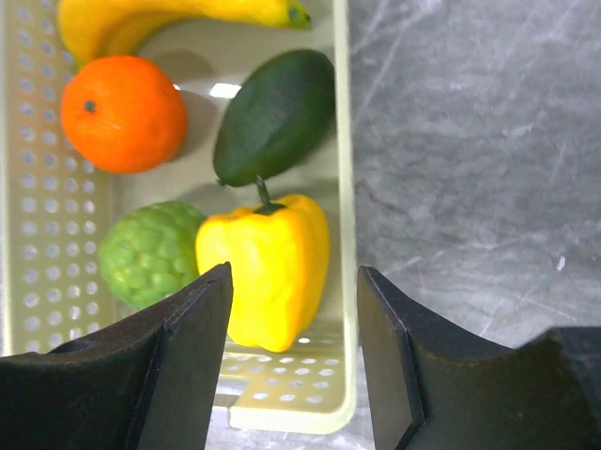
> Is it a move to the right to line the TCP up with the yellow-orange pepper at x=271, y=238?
no
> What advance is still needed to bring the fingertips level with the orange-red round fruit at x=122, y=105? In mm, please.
about 125 millimeters
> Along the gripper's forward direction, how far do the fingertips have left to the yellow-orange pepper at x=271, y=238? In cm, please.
about 4.9 centimeters
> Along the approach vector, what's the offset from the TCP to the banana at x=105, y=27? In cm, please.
about 18.0 centimeters
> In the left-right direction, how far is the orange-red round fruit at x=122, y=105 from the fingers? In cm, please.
10.6 centimeters to the left
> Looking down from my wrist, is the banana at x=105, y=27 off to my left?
yes
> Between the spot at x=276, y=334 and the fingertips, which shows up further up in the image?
the fingertips
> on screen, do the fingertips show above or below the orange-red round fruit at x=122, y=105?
below
